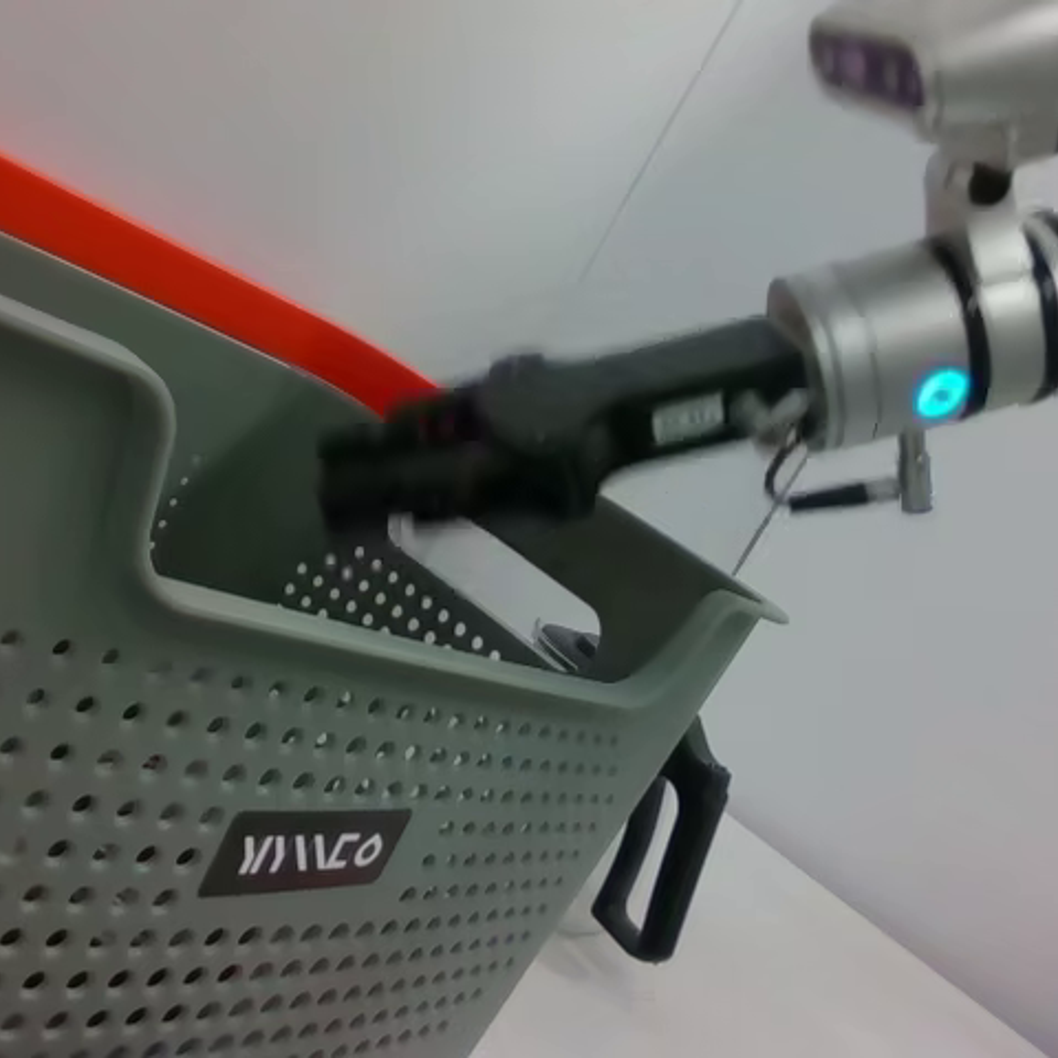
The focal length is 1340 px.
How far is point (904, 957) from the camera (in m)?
0.877
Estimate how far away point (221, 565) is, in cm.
54.7
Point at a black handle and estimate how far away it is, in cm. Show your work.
Location: (693, 770)
Opposite edges: (625, 949), (709, 745)
Size in the image = √((709 - 625)² + (949 - 745)²) = 221 px
Real size ≈ 9.4 cm
Depth = focal length × real size / size in the image = 1340 × 9.4 / 221 = 57.0 cm
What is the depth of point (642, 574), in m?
0.464
